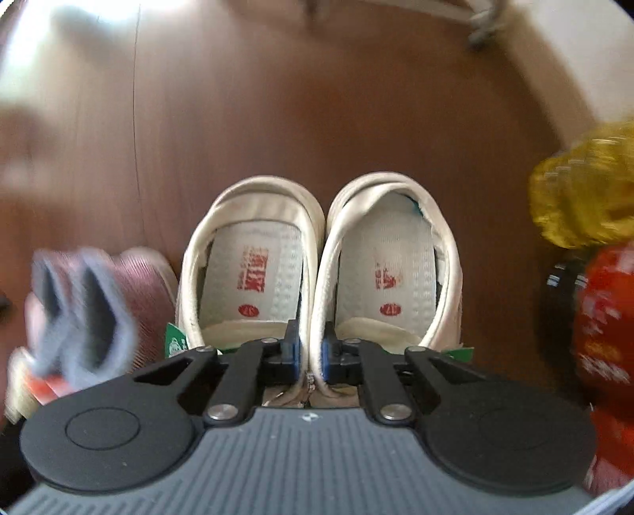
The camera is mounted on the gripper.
Q: Which would the camera see as farther away: the point at (87,144) or the point at (497,42)?
A: I'd go with the point at (87,144).
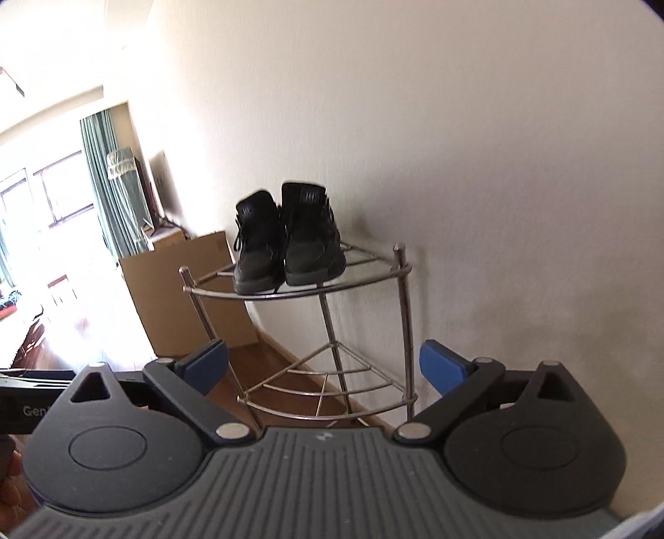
Q: Which would the camera see as farther away: the point at (405,111) or the point at (306,524)?
A: I'd go with the point at (405,111).
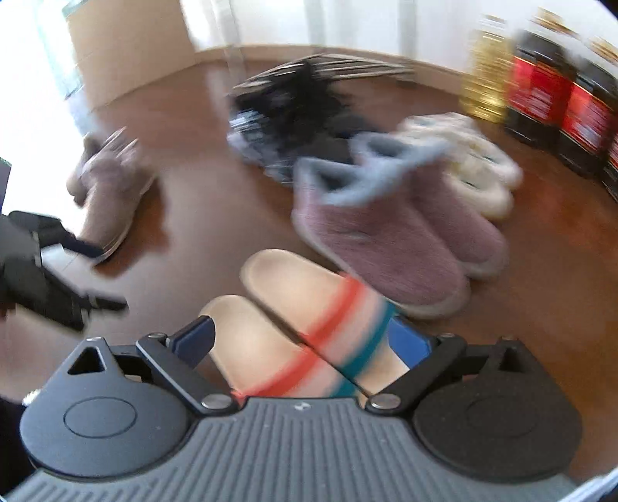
Q: Which would the camera see as farther away: the point at (404,255) or the point at (353,46)?
A: I'd go with the point at (353,46).
